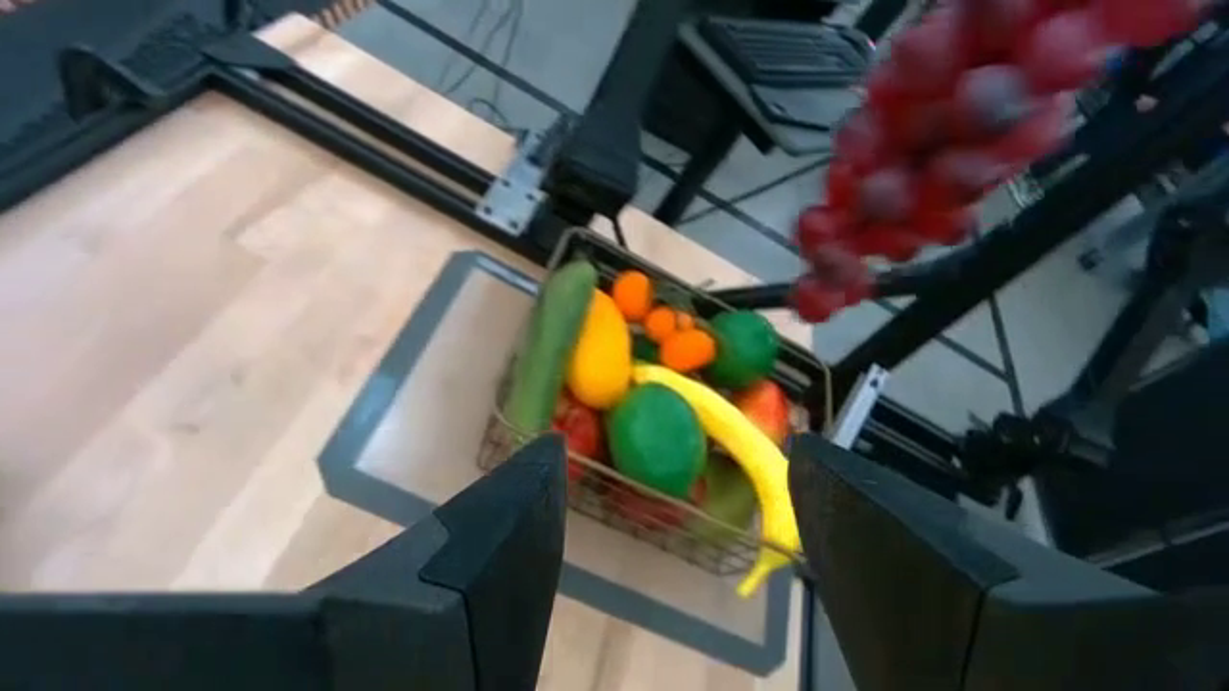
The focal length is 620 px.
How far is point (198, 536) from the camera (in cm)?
39.7
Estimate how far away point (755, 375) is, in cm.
52.7
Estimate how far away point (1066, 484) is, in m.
2.234
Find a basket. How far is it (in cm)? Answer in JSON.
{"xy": [625, 505], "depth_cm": 49.7}
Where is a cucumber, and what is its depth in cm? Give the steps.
Location: (557, 319)
Edge pixels: (520, 431), (576, 261)
Size in pixels = sqrt((576 - 520)^2 + (431 - 261)^2) = 179 px
Physical size: about 14.0 cm
Distance from the camera = focal length * physical size / size in pixels = 620 * 14.0 / 179 = 48.5 cm
